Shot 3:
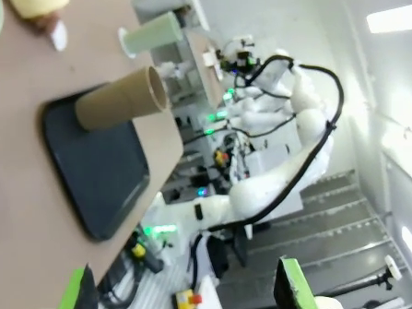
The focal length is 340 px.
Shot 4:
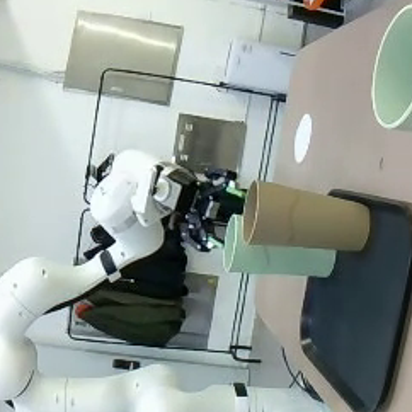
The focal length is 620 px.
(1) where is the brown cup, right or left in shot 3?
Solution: left
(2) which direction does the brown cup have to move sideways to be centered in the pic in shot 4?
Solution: left
